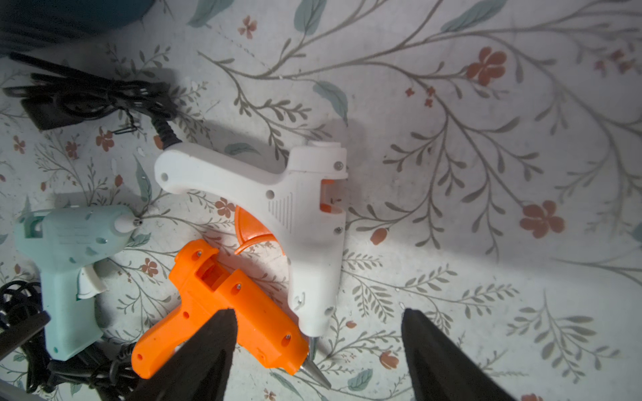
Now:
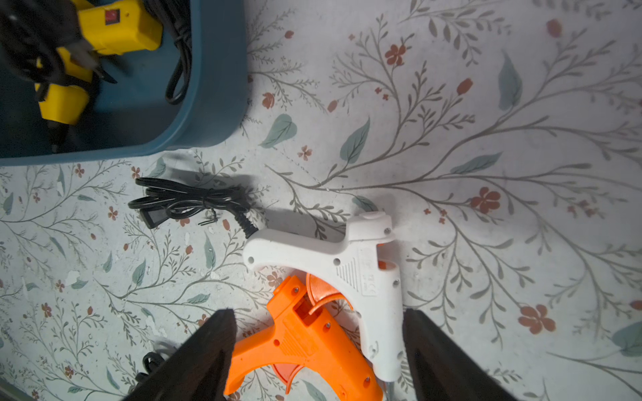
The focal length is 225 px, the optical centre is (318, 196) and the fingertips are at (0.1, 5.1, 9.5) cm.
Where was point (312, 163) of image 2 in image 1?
[258, 41]
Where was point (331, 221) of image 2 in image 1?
[288, 120]
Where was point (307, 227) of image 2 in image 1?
[258, 133]
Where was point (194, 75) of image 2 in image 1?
out of view
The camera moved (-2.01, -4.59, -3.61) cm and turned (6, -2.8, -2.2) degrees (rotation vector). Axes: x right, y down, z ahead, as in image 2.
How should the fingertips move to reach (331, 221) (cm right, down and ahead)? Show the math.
Match in image 1: (288, 120)
Lens distortion: small, but non-square pixels can throw off triangulation
Depth: about 17.4 cm
Right of the camera: about 1.1 cm
Down from the camera: about 1.8 cm
From the fingertips = (right, down, depth) - fingertips = (1.1, 1.8, 17.4) - (0.1, 5.1, 9.5) = (1.0, -3.3, 7.9) cm
Between the fingers? no
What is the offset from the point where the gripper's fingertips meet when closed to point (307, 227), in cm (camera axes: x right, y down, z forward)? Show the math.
Match in image 1: (258, 133)
Lens distortion: small, but non-square pixels can throw off triangulation
Depth: about 18.0 cm
Right of the camera: about -0.9 cm
Down from the camera: about 2.3 cm
From the fingertips = (right, down, depth) - fingertips = (-0.9, 2.3, 18.0) - (0.1, 5.1, 9.5) = (-1.0, -2.8, 8.5) cm
Between the fingers? no
